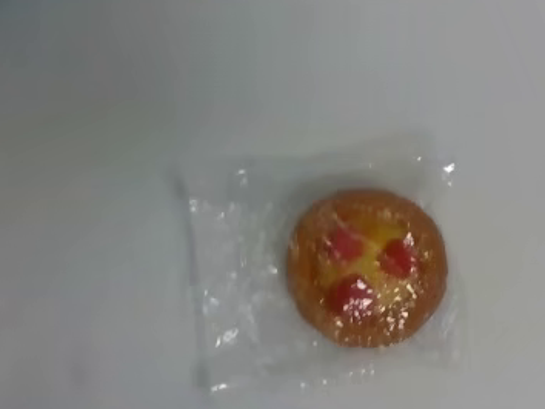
Query: Starting from the middle of the photo, should the arm slide left or right to touch the round pastry?
Result: Right.
Query: Suppose another picture is butted against this photo's right edge. Is the round pastry nearer that shared border than the opposite edge?
Result: Yes.
